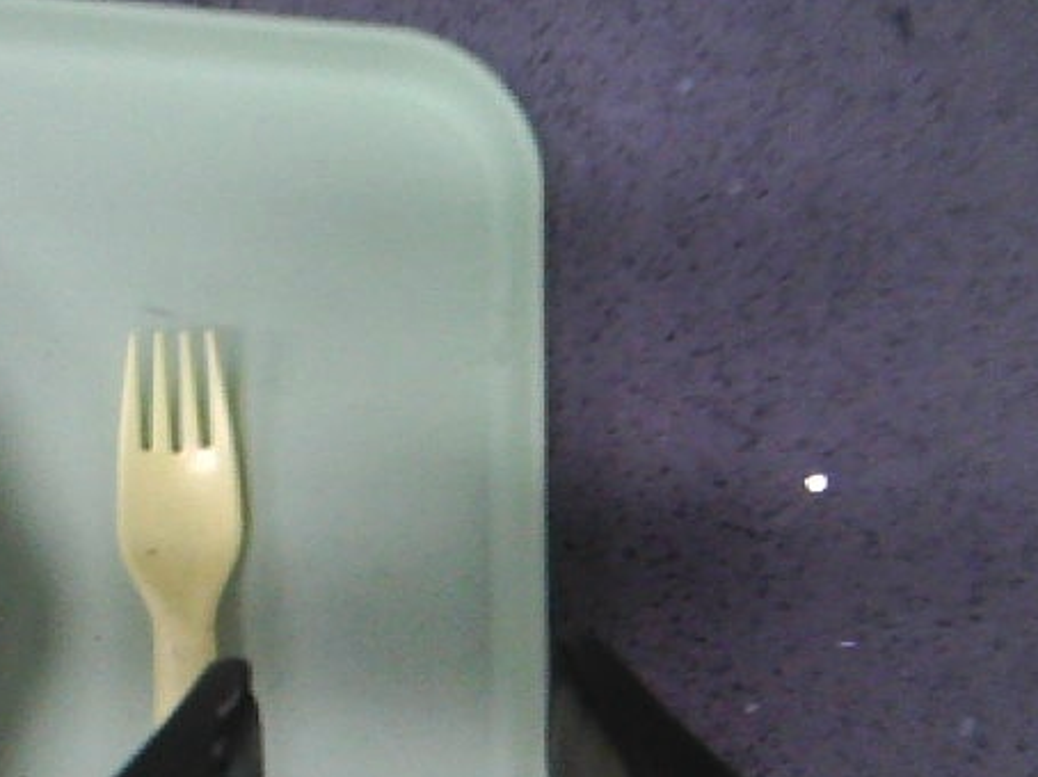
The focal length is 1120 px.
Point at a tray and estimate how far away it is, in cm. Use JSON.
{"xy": [3, 179], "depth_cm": 24.3}
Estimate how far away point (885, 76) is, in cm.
28.9
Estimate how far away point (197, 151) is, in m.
0.251
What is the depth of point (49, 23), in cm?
24.4
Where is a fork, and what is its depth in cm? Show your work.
Pixel: (181, 519)
Edge pixels: (117, 530), (240, 523)
Span in pixels = sqrt((240 - 117)^2 + (530 - 523)^2) = 123 px
True span: about 2.5 cm
Distance from the camera = focal length * true span / span in pixels = 1120 * 2.5 / 123 = 22.8 cm
